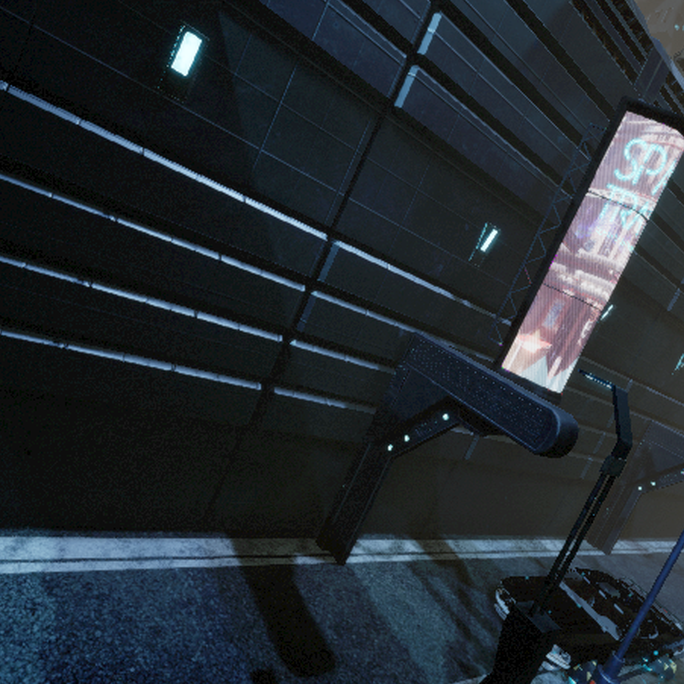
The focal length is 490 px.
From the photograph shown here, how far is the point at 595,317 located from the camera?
13.3 metres

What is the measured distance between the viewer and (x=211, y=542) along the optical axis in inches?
362

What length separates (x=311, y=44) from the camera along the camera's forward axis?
6.82 metres

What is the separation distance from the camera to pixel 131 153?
625cm

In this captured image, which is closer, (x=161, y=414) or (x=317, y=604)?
(x=161, y=414)

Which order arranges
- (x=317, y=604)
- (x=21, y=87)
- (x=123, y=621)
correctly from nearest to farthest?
(x=21, y=87) → (x=123, y=621) → (x=317, y=604)

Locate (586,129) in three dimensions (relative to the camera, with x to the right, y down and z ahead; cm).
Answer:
(533, -464, 1014)

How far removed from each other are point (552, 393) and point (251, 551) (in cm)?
713

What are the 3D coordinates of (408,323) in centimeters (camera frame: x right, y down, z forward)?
(139, -40, 995)

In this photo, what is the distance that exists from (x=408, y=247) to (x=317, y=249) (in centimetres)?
208

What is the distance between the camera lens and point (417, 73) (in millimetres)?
7754

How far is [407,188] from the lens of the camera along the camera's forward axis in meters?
8.73

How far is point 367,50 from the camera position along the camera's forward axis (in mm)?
7213

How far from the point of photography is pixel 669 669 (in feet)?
36.1

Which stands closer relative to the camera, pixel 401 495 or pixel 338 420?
pixel 338 420

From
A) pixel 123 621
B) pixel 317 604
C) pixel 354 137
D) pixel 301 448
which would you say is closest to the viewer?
pixel 123 621

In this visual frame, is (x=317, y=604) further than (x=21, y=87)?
Yes

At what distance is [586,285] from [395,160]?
23.3 feet

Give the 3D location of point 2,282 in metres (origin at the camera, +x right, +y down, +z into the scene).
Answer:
(-4.20, -0.75, 6.13)

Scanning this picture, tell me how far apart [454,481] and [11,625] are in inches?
373

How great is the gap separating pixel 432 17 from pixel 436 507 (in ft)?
35.7

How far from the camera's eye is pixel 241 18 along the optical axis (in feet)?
21.1

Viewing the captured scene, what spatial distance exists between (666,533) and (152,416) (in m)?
24.2
